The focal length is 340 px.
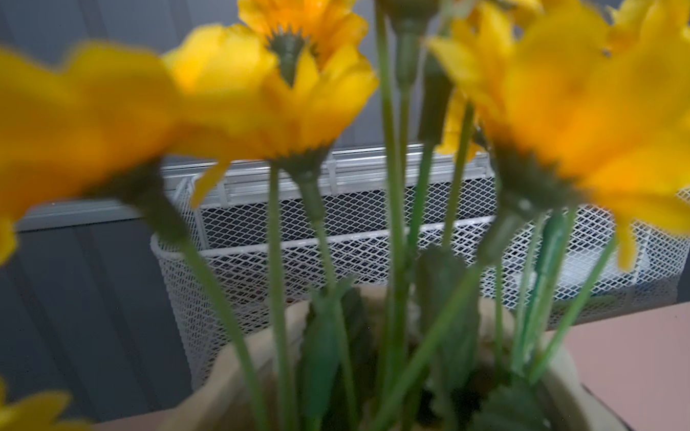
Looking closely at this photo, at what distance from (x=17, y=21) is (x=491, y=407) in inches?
13.67

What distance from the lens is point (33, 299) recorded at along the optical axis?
338mm

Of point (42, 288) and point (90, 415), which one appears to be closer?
point (42, 288)

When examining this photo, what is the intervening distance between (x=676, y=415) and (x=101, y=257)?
40.1 centimetres

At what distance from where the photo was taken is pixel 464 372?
0.074m

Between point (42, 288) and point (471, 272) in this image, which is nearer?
point (471, 272)

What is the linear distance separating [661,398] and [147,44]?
36.3cm

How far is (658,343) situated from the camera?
0.159 metres

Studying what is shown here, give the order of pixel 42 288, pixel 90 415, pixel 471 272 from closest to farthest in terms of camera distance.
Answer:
pixel 471 272, pixel 42 288, pixel 90 415

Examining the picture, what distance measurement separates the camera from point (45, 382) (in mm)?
376

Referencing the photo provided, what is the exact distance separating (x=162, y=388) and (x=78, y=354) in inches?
3.20

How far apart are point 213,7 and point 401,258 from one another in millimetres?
265

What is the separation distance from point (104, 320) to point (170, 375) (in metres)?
0.083

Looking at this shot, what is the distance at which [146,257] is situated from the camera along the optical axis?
335mm

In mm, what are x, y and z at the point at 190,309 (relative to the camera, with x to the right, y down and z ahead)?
(-89, 52, 221)

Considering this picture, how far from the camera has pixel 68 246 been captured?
321 mm

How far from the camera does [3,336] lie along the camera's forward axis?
351mm

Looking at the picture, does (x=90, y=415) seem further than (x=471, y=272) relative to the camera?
Yes

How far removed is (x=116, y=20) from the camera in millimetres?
260

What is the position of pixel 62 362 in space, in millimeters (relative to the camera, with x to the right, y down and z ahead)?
(-259, 129, 369)

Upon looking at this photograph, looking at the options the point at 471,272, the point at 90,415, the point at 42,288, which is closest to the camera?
the point at 471,272

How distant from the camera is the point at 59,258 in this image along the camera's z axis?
0.325 m

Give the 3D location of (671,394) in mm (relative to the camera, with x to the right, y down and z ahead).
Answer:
(146, 75, 136)
